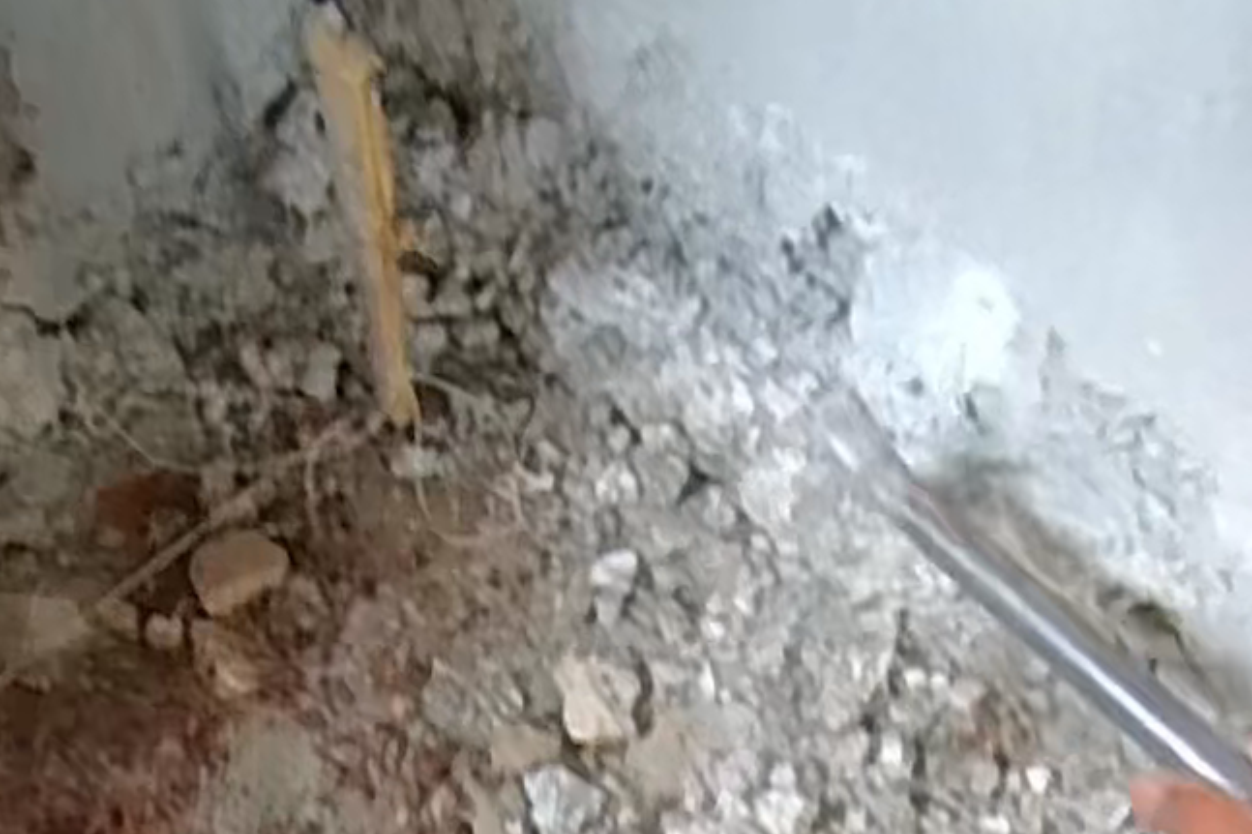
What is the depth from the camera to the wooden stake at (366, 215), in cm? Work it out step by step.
Edge pixels: (333, 5), (417, 422)
Actual size across the view ≈ 19.5 cm
Size in pixels = √((417 - 333)² + (422 - 5)²) = 425 px
Focal length ≈ 1470 px
Distance from the camera = focal length · actual size / size in pixels = 1470 · 19.5 / 425 = 67.4 cm
